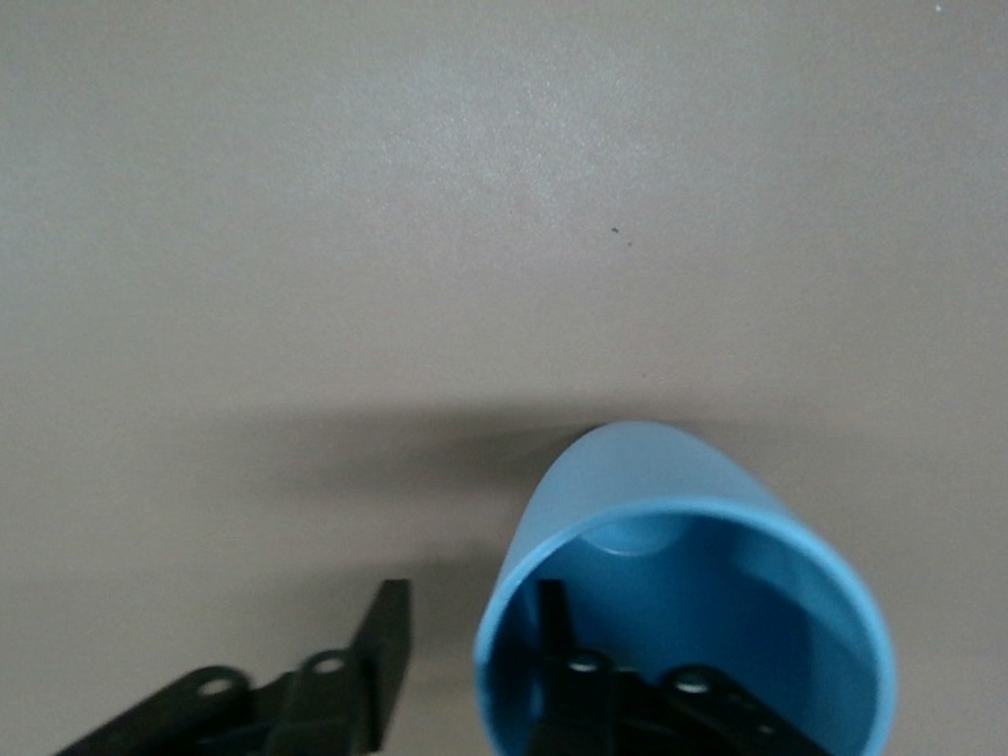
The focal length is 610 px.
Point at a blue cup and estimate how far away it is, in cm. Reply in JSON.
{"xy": [681, 559], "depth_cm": 20.3}
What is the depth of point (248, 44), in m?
0.185
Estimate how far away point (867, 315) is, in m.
0.199
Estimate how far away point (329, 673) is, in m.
0.115
